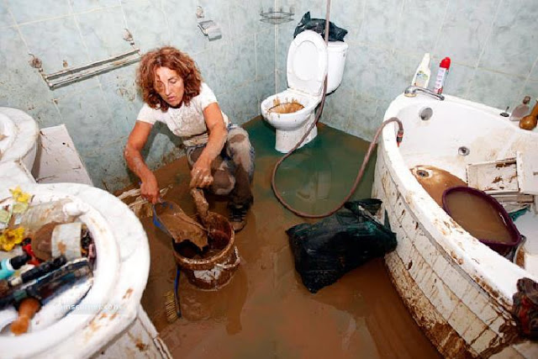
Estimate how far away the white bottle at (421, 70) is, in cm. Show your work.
Edges: (427, 52), (419, 87)
Actual size ≈ 22.4 cm
Apparent size = sqrt((427 - 419)^2 + (87 - 52)^2) = 36 px
Focal length ≈ 300 px
Depth = focal length * actual size / apparent size = 300 * 22.4 / 36 = 186.7 cm
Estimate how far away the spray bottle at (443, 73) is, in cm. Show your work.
Edges: (447, 56), (437, 93)
Actual size ≈ 23.7 cm
Apparent size = sqrt((447 - 437)^2 + (93 - 56)^2) = 38 px
Depth = focal length * actual size / apparent size = 300 * 23.7 / 38 = 187.1 cm
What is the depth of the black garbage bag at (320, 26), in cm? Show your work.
Edges: (295, 27), (347, 33)
Actual size ≈ 38.6 cm
Apparent size = sqrt((347 - 295)^2 + (33 - 27)^2) = 52 px
Depth = focal length * actual size / apparent size = 300 * 38.6 / 52 = 222.7 cm
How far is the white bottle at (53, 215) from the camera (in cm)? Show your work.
Edges: (20, 223), (83, 206)
Actual size ≈ 17.9 cm
Apparent size = sqrt((83 - 20)^2 + (223 - 206)^2) = 65 px
Depth = focal length * actual size / apparent size = 300 * 17.9 / 65 = 82.6 cm
